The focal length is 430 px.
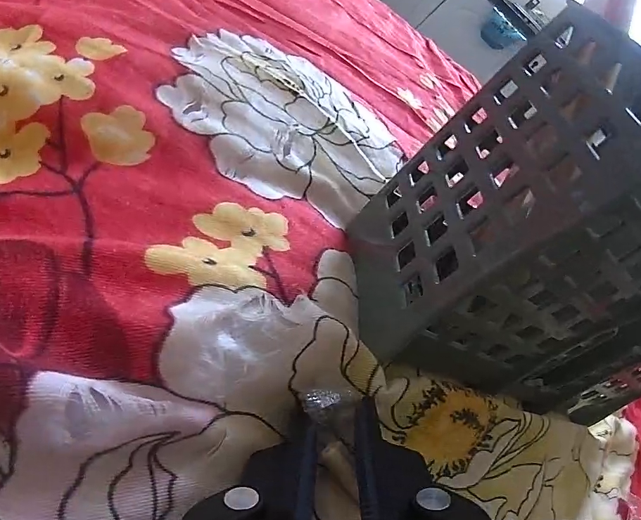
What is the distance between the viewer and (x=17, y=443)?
5.8cm

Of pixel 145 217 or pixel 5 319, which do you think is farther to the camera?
pixel 145 217

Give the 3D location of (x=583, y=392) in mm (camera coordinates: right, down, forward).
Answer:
(123, 58, 168)

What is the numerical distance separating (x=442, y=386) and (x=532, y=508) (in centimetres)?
7.5

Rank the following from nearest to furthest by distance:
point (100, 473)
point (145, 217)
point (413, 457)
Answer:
point (100, 473), point (413, 457), point (145, 217)

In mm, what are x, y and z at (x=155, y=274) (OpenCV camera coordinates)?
(-39, 3, 98)

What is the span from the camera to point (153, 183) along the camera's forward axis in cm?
12.1

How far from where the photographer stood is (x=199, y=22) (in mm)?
178

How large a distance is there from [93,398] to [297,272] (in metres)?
0.075

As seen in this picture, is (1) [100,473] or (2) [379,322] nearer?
(1) [100,473]

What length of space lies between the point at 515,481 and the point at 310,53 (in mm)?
233

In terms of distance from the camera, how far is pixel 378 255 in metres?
0.150

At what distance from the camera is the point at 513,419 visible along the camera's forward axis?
147mm

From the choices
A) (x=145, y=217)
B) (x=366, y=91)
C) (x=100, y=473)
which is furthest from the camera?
(x=366, y=91)

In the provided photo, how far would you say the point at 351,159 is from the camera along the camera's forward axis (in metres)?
0.181

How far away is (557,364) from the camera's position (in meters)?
0.146

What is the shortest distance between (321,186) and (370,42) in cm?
20.1

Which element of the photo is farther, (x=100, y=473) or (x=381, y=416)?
(x=381, y=416)

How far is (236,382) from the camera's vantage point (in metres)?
0.093

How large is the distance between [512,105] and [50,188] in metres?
0.135

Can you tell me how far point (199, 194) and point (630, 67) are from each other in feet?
0.420

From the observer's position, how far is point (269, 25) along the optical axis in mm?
221

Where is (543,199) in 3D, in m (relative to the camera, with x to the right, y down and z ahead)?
(0.055, -0.016, 0.098)
